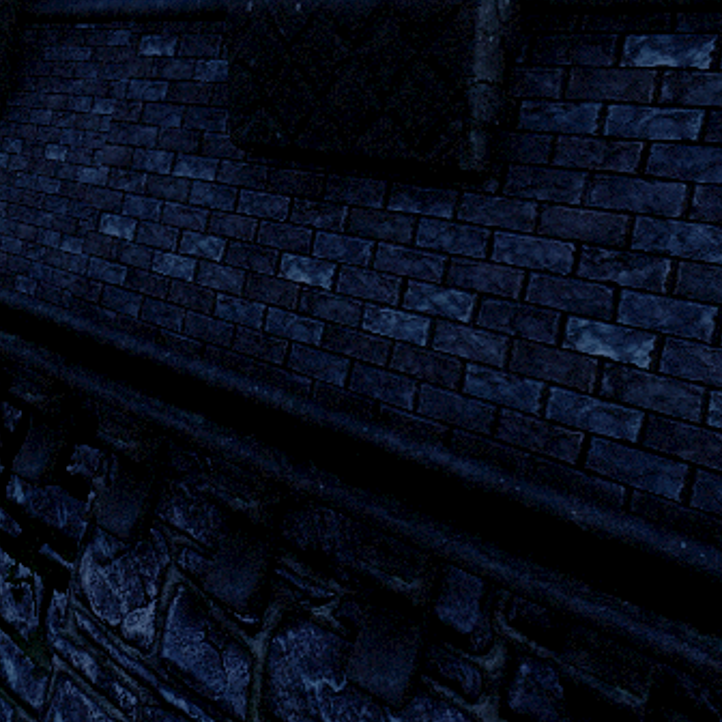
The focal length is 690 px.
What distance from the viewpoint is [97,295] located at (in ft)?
14.3

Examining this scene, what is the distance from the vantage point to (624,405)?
9.29 feet

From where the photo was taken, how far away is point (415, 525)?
336cm

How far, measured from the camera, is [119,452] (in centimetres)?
445

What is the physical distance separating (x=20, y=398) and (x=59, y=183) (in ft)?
5.16

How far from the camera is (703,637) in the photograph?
2840 mm

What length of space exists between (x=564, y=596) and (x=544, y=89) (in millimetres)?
2128

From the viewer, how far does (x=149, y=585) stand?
15.7 feet

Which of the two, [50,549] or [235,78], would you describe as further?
[50,549]

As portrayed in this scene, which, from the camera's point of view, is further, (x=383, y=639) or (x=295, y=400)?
(x=383, y=639)

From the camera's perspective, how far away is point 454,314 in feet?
10.4

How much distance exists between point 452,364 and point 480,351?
0.48 ft

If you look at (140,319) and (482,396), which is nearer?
(482,396)

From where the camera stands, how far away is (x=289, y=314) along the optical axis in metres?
3.62

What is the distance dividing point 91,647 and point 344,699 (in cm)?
204

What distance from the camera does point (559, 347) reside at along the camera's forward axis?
2944mm

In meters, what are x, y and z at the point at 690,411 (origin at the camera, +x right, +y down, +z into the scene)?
(1.23, 0.16, 2.72)

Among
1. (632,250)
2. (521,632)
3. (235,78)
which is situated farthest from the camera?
(521,632)

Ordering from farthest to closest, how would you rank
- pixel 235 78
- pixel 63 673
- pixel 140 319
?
pixel 63 673, pixel 140 319, pixel 235 78

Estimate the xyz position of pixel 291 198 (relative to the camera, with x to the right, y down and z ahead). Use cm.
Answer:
(-38, -89, 360)

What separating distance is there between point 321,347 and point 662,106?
189cm

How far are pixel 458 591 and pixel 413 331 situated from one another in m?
1.37

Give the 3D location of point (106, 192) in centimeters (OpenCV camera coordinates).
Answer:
(-169, -112, 433)
